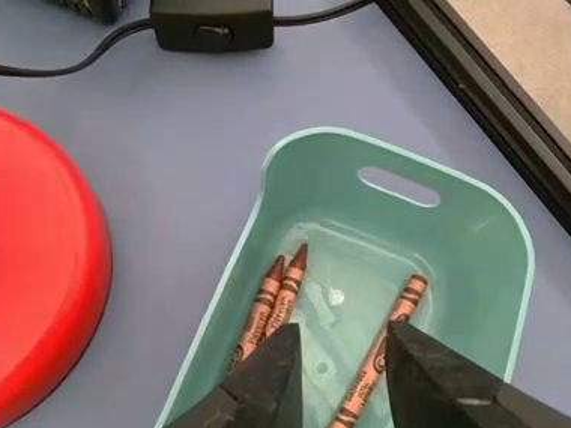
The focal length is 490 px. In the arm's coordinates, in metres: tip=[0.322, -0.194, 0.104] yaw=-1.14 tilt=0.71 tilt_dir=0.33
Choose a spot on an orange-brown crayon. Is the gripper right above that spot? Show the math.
Orange-brown crayon: pixel (347, 406)
Where the gripper would land: (301, 399)
Offset right in the image ≈ 0.018 m
Offset up in the image ≈ -0.003 m
Image right, in the arm's axes = (cos(yaw), sin(yaw)) = (cos(-1.14), sin(-1.14)) = (0.418, -0.909)
Image up, in the arm's axes = (-sin(yaw), cos(yaw)) = (0.909, 0.418)
Move = offset right × image right + offset up × image up = 0.018 × (0.418, -0.909) + (-0.003) × (0.909, 0.418) = (0.005, -0.018) m
Target = tip + move = (0.322, -0.194) + (0.005, -0.018) = (0.327, -0.212) m
Distance to move = √(0.005² + (-0.018)²) = 0.019 m
Lined up (within 0.02 m)? 0.019 < 0.02, so yes
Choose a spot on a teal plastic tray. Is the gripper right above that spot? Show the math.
Teal plastic tray: pixel (444, 232)
Where the gripper would land: (301, 399)
Offset right in the image ≈ 0.058 m
Offset up in the image ≈ 0.066 m
Image right, in the arm's axes = (cos(yaw), sin(yaw)) = (cos(-1.14), sin(-1.14)) = (0.418, -0.909)
Image up, in the arm's axes = (-sin(yaw), cos(yaw)) = (0.909, 0.418)
Move = offset right × image right + offset up × image up = 0.058 × (0.418, -0.909) + 0.066 × (0.909, 0.418) = (0.084, -0.025) m
Target = tip + move = (0.322, -0.194) + (0.084, -0.025) = (0.406, -0.219) m
Distance to move = √(0.084² + (-0.025)²) = 0.088 m
Lined up (within 0.02 m)? 0.088 ≥ 0.02, so no
